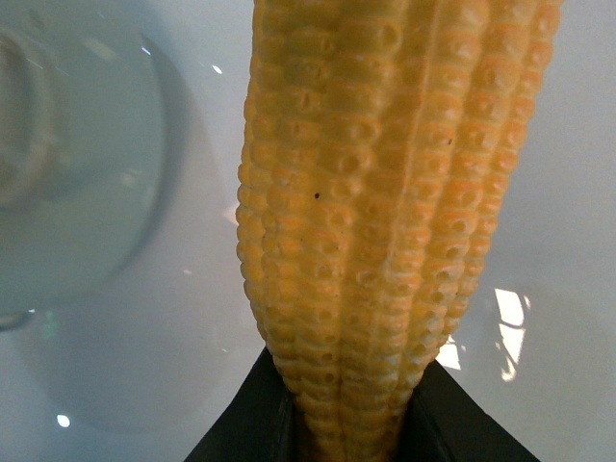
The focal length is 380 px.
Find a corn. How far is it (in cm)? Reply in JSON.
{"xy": [390, 108], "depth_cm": 5.7}
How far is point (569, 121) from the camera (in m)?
0.193
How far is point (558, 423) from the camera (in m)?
0.201
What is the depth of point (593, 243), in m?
0.192
